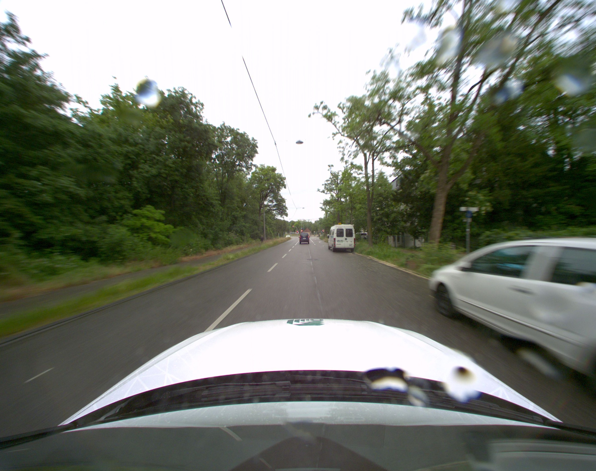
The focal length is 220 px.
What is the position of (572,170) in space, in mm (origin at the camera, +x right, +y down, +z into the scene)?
(19232, -4438, 15871)

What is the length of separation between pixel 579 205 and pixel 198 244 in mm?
30333

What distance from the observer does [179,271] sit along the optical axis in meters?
9.59

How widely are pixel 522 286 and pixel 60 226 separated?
1854 cm

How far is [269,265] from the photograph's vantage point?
1152cm

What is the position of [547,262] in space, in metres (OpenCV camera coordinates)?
(2.85, 0.33, 2.59)

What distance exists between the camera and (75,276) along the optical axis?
942 centimetres

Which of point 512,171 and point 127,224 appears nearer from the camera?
point 512,171

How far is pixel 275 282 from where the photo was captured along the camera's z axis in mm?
7209

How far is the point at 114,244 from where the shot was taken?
1299 centimetres

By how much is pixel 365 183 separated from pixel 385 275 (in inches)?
385

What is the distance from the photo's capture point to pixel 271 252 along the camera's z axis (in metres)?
21.4

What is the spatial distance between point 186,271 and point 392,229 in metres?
24.5

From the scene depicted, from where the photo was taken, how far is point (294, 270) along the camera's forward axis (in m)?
9.61

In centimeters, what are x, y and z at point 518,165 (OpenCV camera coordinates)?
(1310, -407, 1350)

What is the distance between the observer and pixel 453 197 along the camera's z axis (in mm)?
14758

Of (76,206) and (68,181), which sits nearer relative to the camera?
(68,181)

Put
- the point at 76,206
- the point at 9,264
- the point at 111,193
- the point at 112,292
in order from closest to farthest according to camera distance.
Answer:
the point at 112,292 < the point at 9,264 < the point at 76,206 < the point at 111,193

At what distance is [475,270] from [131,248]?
16.5 m

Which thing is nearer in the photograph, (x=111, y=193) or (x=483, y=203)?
(x=483, y=203)

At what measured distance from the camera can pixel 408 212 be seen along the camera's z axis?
741 inches

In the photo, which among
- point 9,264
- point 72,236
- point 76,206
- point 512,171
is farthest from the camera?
point 76,206

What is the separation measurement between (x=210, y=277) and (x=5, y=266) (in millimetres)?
7102
